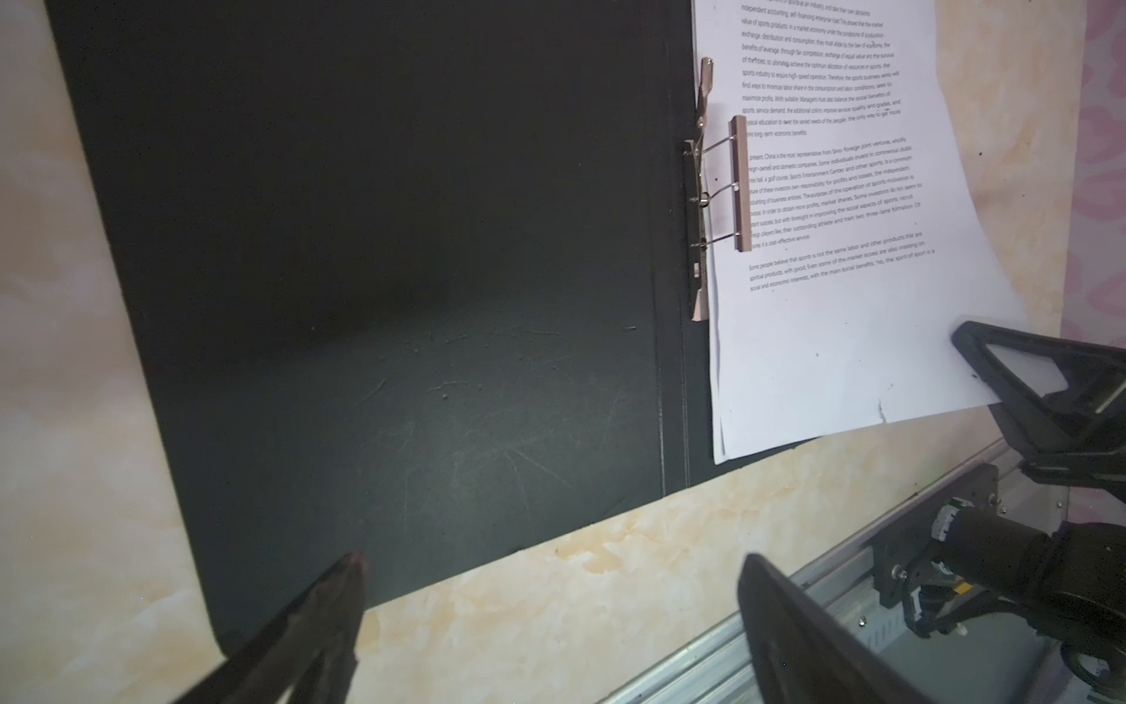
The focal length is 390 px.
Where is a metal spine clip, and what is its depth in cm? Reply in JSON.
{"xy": [698, 196], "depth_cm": 23.2}
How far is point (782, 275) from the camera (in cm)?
27.1
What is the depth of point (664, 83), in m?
0.219
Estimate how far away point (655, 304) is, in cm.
23.3
